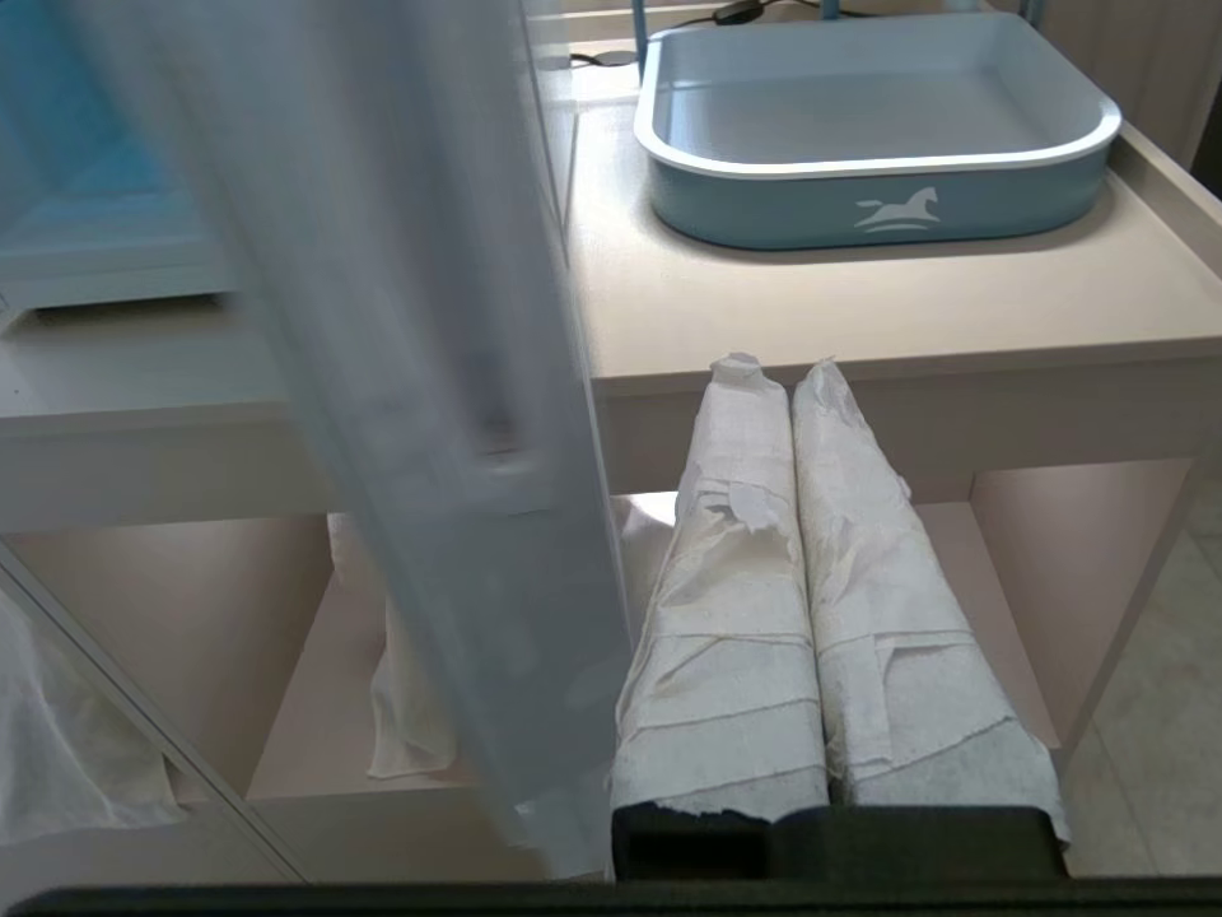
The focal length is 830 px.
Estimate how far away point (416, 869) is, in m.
0.933
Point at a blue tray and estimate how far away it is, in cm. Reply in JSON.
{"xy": [878, 129], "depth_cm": 72.6}
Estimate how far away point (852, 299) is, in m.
0.519
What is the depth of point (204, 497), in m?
0.530
